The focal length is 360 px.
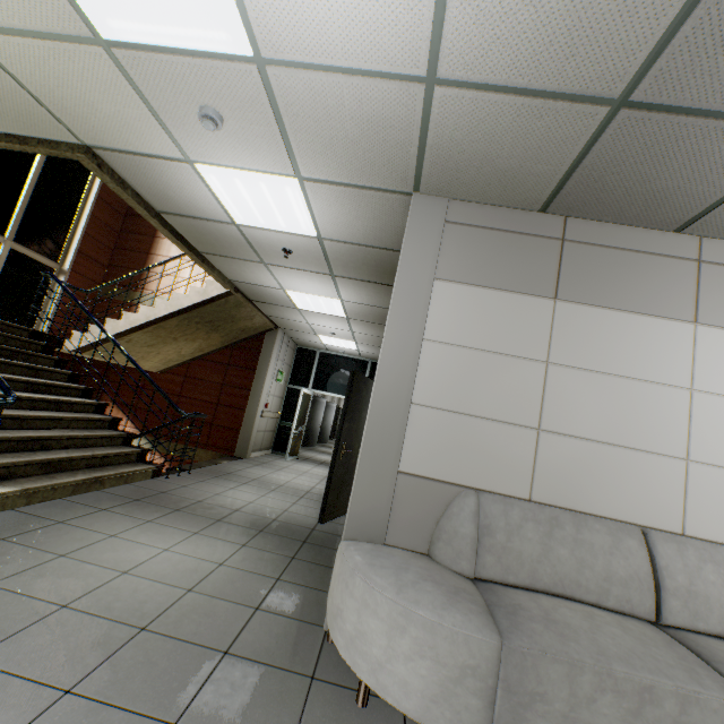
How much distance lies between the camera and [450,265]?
9.39ft

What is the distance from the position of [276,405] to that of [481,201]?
27.9ft

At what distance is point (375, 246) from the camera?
3.97m

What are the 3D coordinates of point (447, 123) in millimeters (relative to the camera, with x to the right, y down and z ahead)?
(531, -1480, 2250)

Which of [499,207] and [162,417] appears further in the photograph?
[162,417]

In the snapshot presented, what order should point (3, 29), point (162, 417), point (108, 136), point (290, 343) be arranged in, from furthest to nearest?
point (290, 343) > point (162, 417) > point (108, 136) > point (3, 29)

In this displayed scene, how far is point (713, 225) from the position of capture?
262 cm

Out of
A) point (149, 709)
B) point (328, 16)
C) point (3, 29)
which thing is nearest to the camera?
point (149, 709)

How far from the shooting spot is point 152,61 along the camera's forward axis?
2.26 meters

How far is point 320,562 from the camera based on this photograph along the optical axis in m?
3.50

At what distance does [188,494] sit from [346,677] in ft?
11.6

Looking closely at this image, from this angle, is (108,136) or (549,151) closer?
(549,151)

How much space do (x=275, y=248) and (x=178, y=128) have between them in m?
1.84

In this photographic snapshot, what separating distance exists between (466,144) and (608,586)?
2.88 m

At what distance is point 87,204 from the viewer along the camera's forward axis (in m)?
8.91

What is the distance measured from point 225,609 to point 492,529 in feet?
6.03

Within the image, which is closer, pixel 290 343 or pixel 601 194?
pixel 601 194

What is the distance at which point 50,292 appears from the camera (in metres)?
8.51

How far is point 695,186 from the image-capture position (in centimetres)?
232

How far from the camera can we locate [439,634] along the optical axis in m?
1.66

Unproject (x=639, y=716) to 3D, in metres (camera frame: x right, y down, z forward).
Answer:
(1.16, 1.48, 1.51)

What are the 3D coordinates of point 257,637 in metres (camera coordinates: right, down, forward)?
(-0.64, 1.67, 2.20)

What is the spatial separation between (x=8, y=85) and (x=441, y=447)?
4.22 meters
